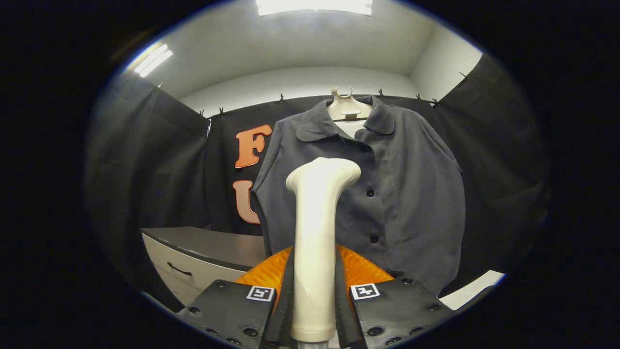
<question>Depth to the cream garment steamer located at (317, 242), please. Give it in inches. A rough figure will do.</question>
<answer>It's 4 inches away.</answer>
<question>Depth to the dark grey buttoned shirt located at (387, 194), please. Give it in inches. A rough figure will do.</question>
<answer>It's 11 inches away.</answer>
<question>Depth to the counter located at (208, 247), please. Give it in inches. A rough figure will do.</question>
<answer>It's 14 inches away.</answer>
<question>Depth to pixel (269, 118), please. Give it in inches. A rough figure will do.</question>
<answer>It's 44 inches away.</answer>
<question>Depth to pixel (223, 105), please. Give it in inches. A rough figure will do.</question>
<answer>It's 66 inches away.</answer>
